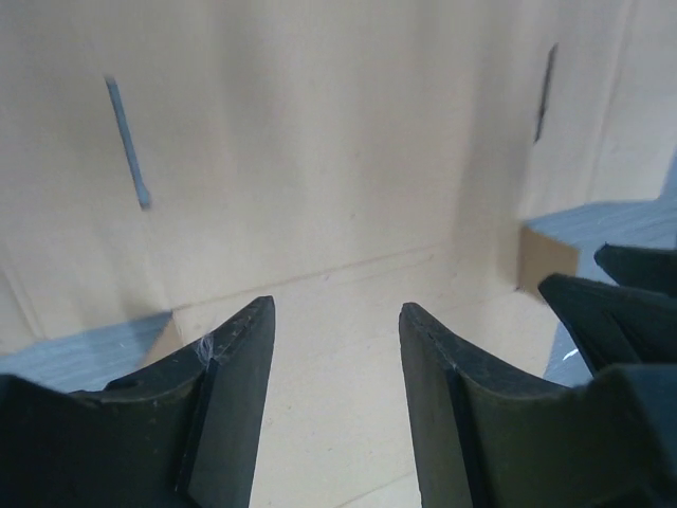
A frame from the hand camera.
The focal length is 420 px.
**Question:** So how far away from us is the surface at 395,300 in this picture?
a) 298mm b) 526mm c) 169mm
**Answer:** a) 298mm

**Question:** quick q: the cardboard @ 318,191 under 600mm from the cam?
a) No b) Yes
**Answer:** b) Yes

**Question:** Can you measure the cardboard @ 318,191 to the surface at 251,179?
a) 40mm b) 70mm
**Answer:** a) 40mm

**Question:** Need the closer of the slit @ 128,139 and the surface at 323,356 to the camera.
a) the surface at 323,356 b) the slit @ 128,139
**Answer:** b) the slit @ 128,139

